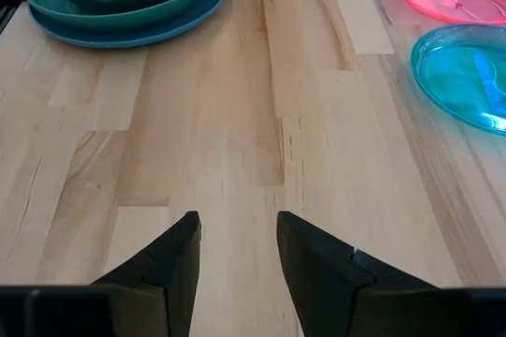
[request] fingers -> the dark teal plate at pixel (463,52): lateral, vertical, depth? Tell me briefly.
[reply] About 253 millimeters right, 60 millimeters up and 248 millimeters forward.
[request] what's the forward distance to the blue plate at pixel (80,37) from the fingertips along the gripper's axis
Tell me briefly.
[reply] Estimated 271 millimeters.
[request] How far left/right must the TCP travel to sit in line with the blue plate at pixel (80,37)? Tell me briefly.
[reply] Estimate: 162 millimeters left.
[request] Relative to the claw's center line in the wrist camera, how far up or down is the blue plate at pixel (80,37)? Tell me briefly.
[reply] About 75 millimeters up.
